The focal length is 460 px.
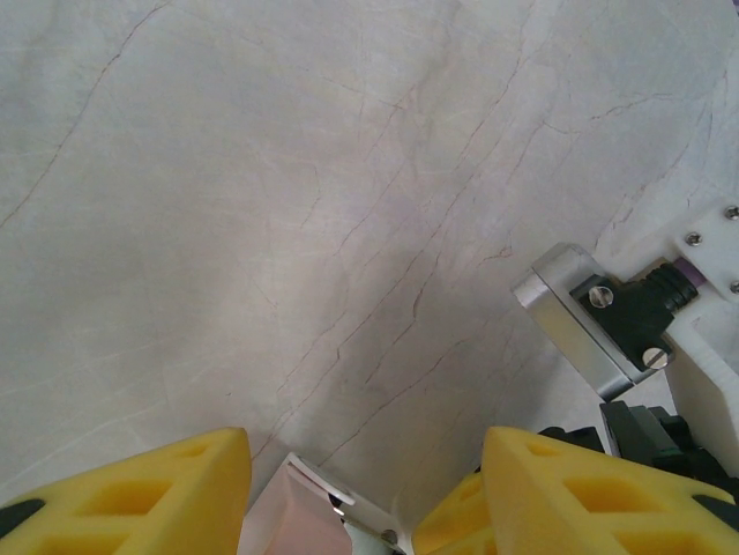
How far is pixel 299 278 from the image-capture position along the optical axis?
15.5 cm

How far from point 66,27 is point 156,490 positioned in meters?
0.124

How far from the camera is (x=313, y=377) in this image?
0.518ft

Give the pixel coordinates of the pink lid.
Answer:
(296, 515)

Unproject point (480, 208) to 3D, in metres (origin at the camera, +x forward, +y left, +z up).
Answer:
(0.193, -0.050, 0.030)

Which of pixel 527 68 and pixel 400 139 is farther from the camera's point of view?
pixel 527 68

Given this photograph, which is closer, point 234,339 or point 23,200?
point 23,200

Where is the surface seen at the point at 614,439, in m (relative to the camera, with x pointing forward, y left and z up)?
(0.147, -0.083, -0.053)

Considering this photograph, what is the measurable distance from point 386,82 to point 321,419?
0.412 ft

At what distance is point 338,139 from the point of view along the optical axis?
6.34 inches

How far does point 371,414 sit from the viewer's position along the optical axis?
0.555 ft

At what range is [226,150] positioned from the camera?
5.61 inches

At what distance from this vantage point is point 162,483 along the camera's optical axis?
69mm

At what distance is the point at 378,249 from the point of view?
0.556ft

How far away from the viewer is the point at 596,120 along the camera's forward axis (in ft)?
0.750

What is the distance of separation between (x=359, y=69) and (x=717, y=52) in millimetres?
263

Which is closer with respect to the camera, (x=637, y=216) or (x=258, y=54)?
(x=258, y=54)

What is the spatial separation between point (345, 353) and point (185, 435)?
0.059 meters
